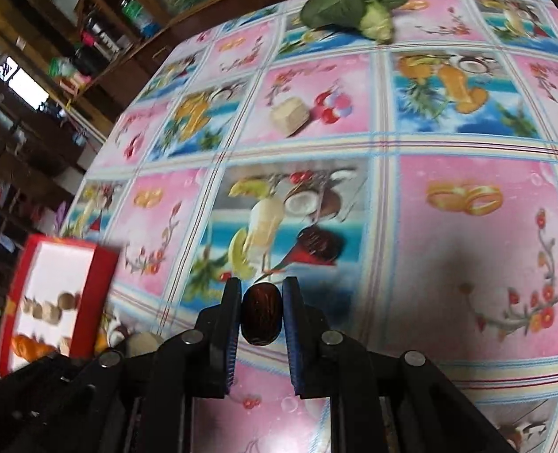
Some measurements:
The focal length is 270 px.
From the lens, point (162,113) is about 0.361 meters away.
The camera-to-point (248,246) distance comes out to 0.191 meters.
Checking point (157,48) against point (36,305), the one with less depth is point (36,305).
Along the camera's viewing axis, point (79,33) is 1.179 meters out.
